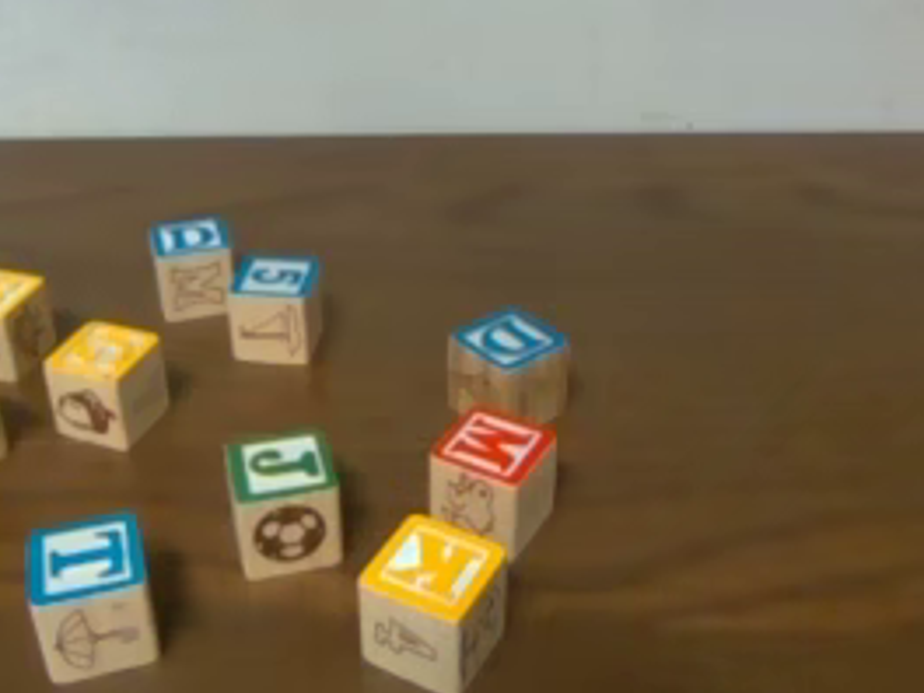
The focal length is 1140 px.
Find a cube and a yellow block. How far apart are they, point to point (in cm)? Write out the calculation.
Cube: at (285, 481), depth ≈ 33.0 cm
Yellow block: at (432, 568), depth ≈ 29.9 cm
Difference across the image ≈ 4.5 cm
Depth difference = 33.0 − 29.9 = 3.1 cm
Straight-line distance = √(difference across the image² + depth difference²) = √(4.5² + 3.1²) = 5.5 cm
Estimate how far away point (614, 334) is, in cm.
44.6
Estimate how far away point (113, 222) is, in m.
0.542
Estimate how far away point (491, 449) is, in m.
0.339
